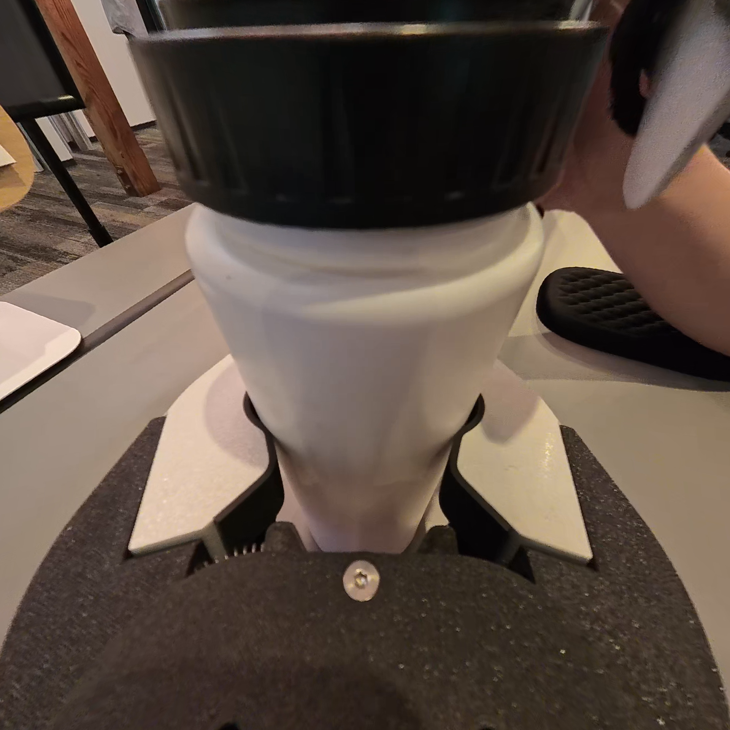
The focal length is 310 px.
Prompt: Compute the depth of the spot at pixel (719, 333) in camera coordinates. Use a full sentence.
Response: The depth at the spot at pixel (719, 333) is 21.3 cm.

Prompt: Which has the larger distance to the camera, the spot at pixel (184, 262) or the spot at pixel (58, 425)? Use a full sentence.
Response: For the spot at pixel (184, 262) versus the spot at pixel (58, 425), the deeper object is the spot at pixel (184, 262).

Prompt: Camera-to-spot at pixel (227, 485) range? Use a full sentence.
Response: The camera is separated from the spot at pixel (227, 485) by 6.8 cm.

Prompt: what is distance of the spot at pixel (158, 456) to the camera
Use a full sentence.
Response: Judging by eye, the spot at pixel (158, 456) is 7.4 cm from the camera.

Prompt: Tell me which of the spot at pixel (719, 264) and the spot at pixel (638, 139) is more distant from the lens. Use a full sentence.
Response: Between the spot at pixel (719, 264) and the spot at pixel (638, 139), the one lying at greater depth is the spot at pixel (719, 264).

Prompt: Please give distance of the spot at pixel (184, 262) from the spot at pixel (638, 139). Use a full sentence.
Response: The estimated distance from the spot at pixel (638, 139) to the spot at pixel (184, 262) is 45.1 cm.

Prompt: The spot at pixel (719, 333) and the spot at pixel (158, 456): distance? Use a full sentence.
Response: A string stretched from the spot at pixel (719, 333) to the spot at pixel (158, 456) would measure 33.0 cm.

Prompt: What is the direct line distance between the spot at pixel (227, 485) and the spot at pixel (58, 425)? Use a full sentence.
Response: Measured in 3D, the distance from the spot at pixel (227, 485) to the spot at pixel (58, 425) is 27.0 cm.

